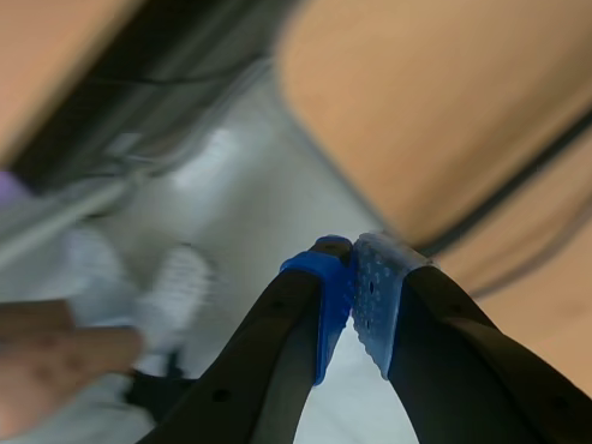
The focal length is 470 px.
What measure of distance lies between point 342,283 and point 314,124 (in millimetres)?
224

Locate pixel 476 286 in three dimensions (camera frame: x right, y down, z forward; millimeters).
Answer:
(135, 48, 348)

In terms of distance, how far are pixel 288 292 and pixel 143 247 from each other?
117.3 cm

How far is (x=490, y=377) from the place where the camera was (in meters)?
0.066

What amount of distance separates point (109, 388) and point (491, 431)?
762 millimetres

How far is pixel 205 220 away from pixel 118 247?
0.815 ft

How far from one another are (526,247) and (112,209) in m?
1.029

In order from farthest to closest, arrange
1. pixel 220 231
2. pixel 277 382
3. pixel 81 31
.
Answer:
pixel 220 231 > pixel 81 31 > pixel 277 382

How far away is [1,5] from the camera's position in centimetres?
33.9

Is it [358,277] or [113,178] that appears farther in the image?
[113,178]

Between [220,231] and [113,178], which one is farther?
[220,231]

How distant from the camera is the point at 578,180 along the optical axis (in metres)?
0.312

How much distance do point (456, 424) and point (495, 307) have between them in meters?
0.306

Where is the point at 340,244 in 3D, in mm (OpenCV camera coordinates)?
(12, 6, 122)

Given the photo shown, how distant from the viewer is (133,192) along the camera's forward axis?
1.159 meters

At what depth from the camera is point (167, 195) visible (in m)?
1.149

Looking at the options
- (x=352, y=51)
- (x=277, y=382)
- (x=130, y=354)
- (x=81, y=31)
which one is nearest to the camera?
(x=277, y=382)

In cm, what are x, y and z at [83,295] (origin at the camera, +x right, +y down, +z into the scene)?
(-54.2, 18.9, 121.2)

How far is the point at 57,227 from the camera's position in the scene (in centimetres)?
81.7

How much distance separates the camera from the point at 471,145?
31.4cm

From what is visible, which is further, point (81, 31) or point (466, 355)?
point (81, 31)

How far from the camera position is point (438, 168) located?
0.323 meters

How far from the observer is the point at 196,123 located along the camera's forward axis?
3.548ft
